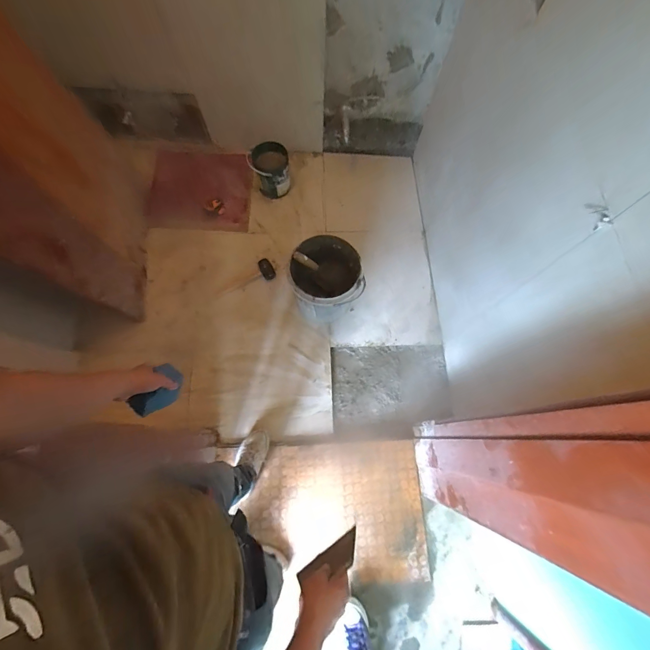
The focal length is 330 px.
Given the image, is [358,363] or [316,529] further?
[358,363]

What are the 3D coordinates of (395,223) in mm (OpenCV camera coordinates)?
(363, -521, 1681)

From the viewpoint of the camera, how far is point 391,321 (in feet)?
4.95

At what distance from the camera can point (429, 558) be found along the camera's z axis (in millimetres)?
1166

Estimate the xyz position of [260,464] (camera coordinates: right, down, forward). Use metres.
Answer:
(-0.235, 0.511, 1.205)

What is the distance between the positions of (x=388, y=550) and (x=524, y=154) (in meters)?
1.50

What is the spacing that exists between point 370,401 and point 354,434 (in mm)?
157

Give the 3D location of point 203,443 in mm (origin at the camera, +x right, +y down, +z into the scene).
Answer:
(-421, 411, 1144)

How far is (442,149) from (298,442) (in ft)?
4.75

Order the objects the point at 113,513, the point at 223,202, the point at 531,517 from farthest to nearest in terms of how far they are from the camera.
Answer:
1. the point at 223,202
2. the point at 531,517
3. the point at 113,513

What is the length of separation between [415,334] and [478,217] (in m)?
0.56

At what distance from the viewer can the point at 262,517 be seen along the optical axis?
1.21 metres

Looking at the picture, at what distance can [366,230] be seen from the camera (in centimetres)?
169.4

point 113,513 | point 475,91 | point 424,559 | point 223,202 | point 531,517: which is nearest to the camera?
point 113,513

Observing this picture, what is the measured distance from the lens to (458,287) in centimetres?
146.5

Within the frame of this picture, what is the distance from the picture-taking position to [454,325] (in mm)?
1481

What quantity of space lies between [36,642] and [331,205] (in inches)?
69.49

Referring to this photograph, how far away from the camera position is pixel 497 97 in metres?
1.17

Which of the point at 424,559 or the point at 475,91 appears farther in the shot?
the point at 475,91

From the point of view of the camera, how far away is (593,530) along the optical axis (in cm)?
47.0

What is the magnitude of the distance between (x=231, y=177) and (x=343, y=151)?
620 mm

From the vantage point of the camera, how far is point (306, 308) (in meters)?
1.36

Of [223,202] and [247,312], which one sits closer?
[247,312]
